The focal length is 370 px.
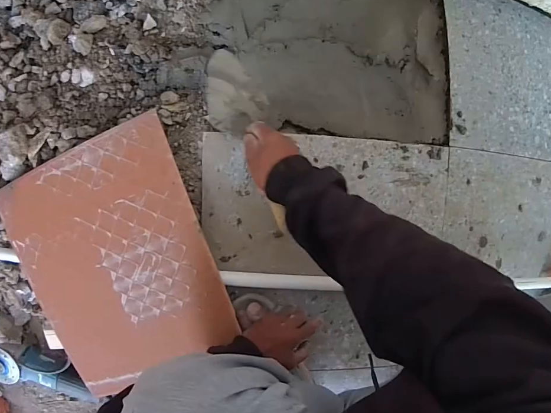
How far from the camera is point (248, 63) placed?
51.1cm

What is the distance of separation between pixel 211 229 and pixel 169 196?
87mm

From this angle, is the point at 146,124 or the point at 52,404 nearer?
the point at 146,124

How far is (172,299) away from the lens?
0.51 meters

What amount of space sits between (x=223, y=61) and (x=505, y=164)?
0.52 meters

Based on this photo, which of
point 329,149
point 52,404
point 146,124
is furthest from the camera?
point 52,404

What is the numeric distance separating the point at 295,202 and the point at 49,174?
0.36m

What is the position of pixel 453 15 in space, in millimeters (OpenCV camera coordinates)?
(316, -323, 507)

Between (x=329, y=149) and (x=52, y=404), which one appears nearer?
(x=329, y=149)

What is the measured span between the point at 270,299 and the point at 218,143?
25.0 cm

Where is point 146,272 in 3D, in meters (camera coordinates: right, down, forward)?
(-0.184, 0.096, 0.496)

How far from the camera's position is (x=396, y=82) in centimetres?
53.4

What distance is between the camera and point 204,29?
1.662ft

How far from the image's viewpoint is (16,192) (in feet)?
1.49

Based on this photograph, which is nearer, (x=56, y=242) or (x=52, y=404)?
(x=56, y=242)

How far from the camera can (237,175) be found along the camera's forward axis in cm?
52.6

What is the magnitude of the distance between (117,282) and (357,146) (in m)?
0.41

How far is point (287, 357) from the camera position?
487 mm

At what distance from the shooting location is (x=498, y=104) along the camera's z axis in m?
0.54

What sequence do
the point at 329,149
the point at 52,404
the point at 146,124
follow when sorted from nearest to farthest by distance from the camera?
the point at 146,124 → the point at 329,149 → the point at 52,404

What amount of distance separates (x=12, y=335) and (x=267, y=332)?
506mm

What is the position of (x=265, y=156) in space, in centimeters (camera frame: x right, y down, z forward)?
(-1.2, -6.0, 43.5)

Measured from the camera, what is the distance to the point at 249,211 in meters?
0.54
